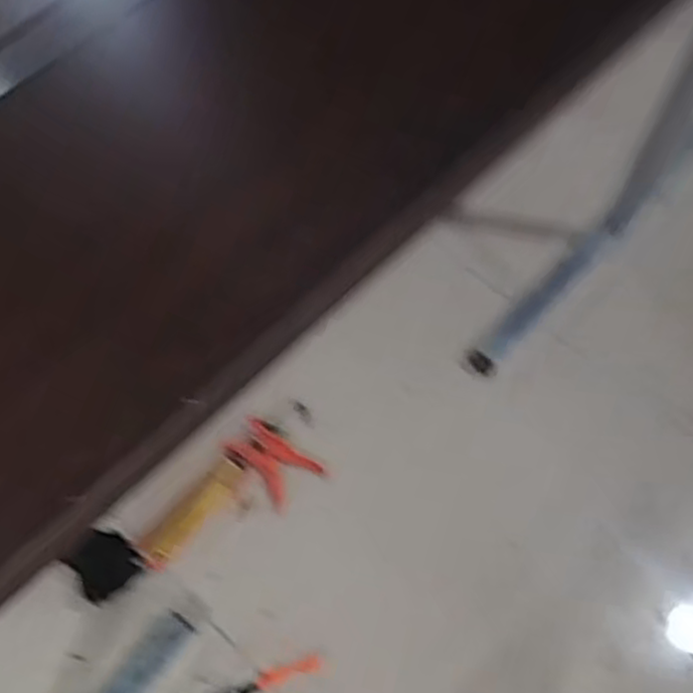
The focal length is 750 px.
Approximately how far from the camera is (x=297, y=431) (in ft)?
4.443

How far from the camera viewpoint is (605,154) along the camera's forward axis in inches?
56.41

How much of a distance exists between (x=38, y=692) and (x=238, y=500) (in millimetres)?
439

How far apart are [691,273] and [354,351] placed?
772 millimetres

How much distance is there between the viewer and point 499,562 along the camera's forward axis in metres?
1.283

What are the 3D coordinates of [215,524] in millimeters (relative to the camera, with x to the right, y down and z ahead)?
(-225, 307, 1269)

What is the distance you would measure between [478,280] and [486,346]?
131 millimetres

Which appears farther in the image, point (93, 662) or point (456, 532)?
point (456, 532)

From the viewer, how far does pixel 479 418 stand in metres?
1.432

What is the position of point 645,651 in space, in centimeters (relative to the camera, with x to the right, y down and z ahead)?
(48.2, 49.4, 123.1)

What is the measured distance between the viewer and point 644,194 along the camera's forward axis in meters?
1.593

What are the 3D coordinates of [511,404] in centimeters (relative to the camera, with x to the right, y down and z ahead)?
(31.5, 11.4, 147.7)

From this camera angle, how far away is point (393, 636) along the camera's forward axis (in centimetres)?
117.7

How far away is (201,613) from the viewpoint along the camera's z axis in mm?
1220

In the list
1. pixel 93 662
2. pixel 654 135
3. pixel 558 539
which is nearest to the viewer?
pixel 93 662

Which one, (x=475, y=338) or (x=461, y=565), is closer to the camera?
(x=461, y=565)

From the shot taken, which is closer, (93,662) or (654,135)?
(93,662)

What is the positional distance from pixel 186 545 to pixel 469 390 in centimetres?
60.1

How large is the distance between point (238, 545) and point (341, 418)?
29.6 centimetres

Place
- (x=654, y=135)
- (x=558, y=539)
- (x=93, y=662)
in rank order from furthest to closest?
(x=654, y=135)
(x=558, y=539)
(x=93, y=662)

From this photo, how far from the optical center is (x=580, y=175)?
1.461 metres

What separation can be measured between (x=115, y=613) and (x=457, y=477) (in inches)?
24.31

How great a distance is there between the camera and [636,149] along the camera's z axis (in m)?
1.467
